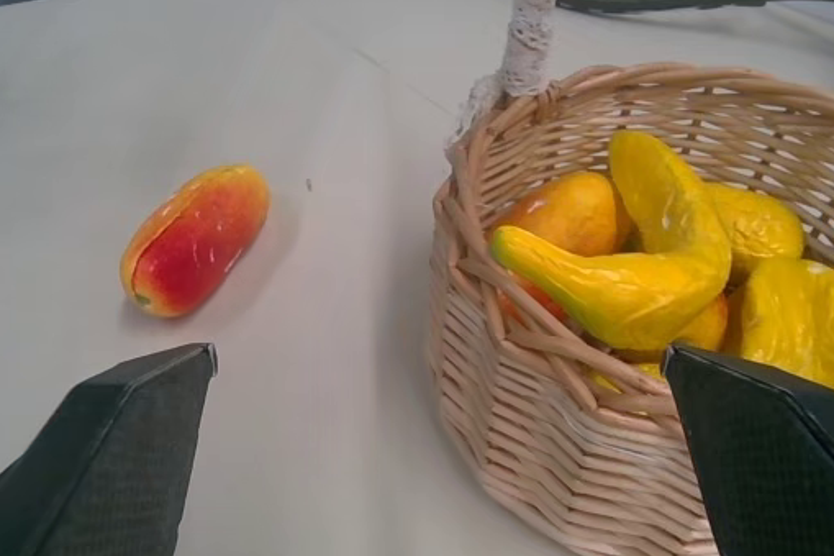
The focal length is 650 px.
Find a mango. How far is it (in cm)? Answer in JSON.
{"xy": [185, 248], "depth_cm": 29.6}
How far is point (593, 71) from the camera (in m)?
0.285
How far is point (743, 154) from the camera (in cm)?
30.1
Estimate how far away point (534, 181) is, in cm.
29.9
